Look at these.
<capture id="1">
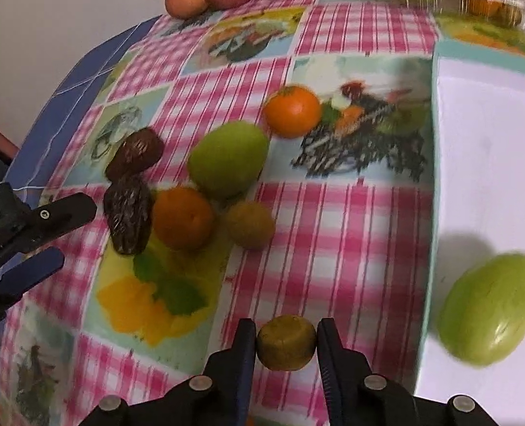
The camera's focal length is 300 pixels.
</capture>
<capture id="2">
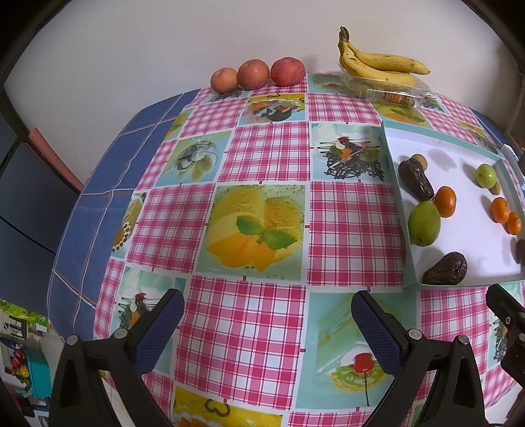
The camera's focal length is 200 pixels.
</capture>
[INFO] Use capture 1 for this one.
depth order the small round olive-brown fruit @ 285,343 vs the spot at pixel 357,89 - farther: spot at pixel 357,89
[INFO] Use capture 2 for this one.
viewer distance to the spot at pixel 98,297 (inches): 8.5
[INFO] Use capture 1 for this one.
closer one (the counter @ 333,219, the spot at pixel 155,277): counter @ 333,219
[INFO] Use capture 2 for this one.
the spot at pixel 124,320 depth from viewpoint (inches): 7.6
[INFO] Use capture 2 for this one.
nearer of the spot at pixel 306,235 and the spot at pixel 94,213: spot at pixel 306,235
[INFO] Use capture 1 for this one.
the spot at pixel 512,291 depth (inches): 3.0
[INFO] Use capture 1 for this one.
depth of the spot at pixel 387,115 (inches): 6.8
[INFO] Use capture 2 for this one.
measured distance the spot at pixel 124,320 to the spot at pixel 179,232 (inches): 5.6
